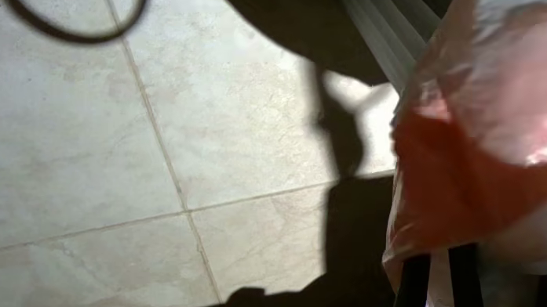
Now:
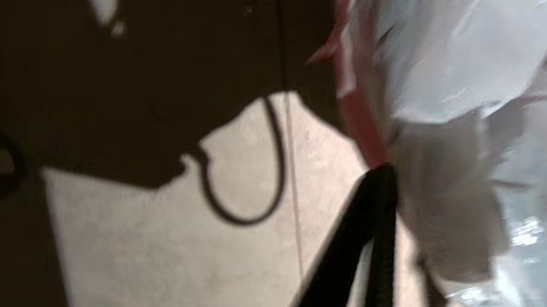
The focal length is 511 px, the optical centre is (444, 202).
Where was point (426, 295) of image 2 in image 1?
[333, 160]
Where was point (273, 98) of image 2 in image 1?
out of view
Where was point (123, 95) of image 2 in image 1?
out of view
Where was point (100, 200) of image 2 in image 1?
out of view
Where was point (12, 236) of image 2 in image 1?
out of view
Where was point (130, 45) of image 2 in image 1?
out of view
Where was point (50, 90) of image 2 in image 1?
out of view
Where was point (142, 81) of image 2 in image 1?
out of view
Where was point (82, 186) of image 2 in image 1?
out of view
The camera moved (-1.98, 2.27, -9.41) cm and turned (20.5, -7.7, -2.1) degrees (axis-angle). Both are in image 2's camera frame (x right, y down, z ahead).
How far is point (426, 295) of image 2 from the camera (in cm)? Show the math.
Same point in image 1: (333, 160)
Lens distortion: small
Corrected for the turn = (333, 160) rotated by (-20.5, 7.7, 2.1) degrees = (400, 343)
Disparity in y = 343 - 295 = 48 px
Pixels from centre = 343 - 202 = 141 px
Depth = (focal length · move down - pixels from centre · move ahead) / disparity = (511 · 2.27 - 141 · (-9.41)) / 48 = (1159.97 - (-1326.81)) / 48 = 2486.78 / 48 = 51.8 cm
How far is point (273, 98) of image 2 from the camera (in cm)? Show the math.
Same point in image 1: out of view, so can't triangulate
Depth by eye ≈ 40.9 cm
